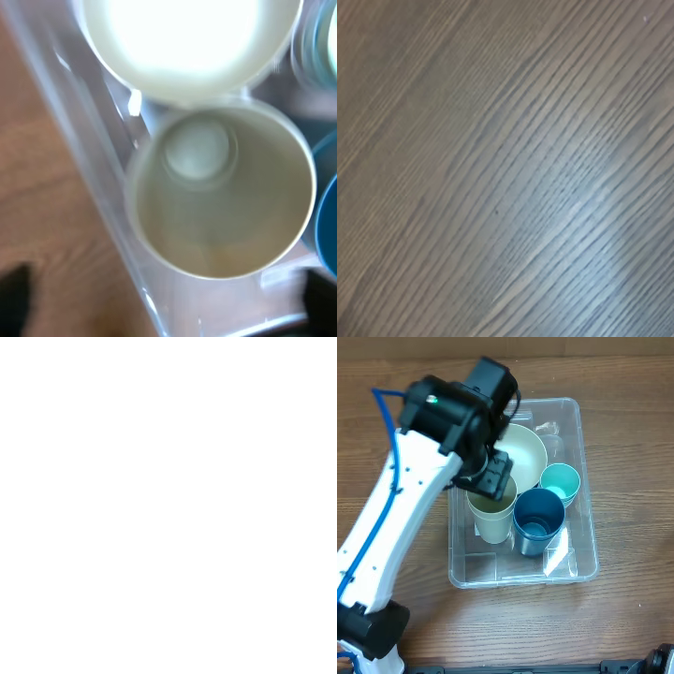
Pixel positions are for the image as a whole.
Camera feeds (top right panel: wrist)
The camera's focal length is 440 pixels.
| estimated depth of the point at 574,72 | 0.394 m |
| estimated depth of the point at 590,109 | 0.386 m |
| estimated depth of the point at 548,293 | 0.382 m |
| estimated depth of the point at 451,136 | 0.426 m |
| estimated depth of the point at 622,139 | 0.375 m |
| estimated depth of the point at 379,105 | 0.456 m |
